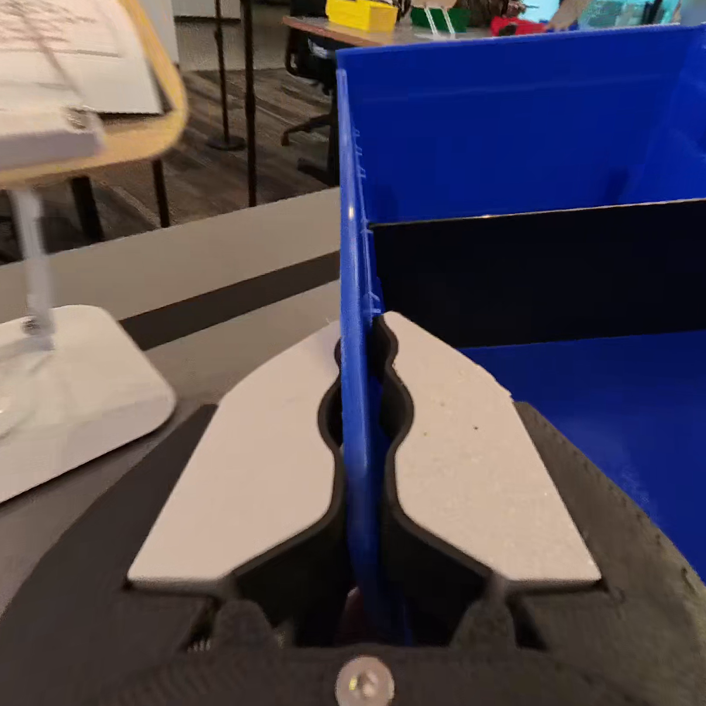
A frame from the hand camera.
Order the spot at (568, 295) and the spot at (47, 382) by distance to the camera: which is closest? The spot at (568, 295).
Is the spot at (599, 168) farther from the camera than the spot at (362, 55), or is it the other way around? The spot at (599, 168).
Range to the spot at (371, 185) in inches? No need to be exact. 12 inches.
From the camera, how far is the spot at (20, 96) in inches? No need to be exact. 9 inches.
